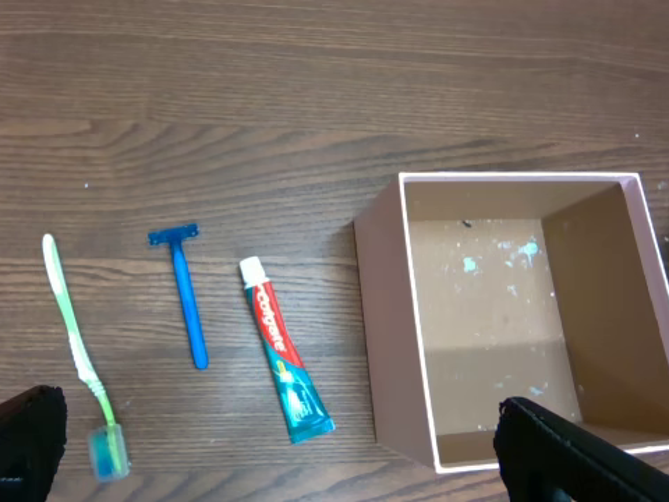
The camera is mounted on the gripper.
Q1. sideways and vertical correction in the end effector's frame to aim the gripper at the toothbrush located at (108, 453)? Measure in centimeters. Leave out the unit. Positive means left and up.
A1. [11.9, -19.4]

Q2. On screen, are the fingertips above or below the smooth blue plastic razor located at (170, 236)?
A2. below

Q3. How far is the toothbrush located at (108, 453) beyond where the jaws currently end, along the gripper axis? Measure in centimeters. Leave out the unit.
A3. 15.0

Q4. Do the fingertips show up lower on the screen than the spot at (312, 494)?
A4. no

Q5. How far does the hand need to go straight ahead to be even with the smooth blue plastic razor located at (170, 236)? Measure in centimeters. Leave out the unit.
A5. 26.0

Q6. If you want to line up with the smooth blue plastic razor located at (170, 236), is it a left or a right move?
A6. left

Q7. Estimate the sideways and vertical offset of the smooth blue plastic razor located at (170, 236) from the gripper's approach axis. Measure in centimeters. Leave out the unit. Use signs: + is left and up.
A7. [8.6, -7.6]

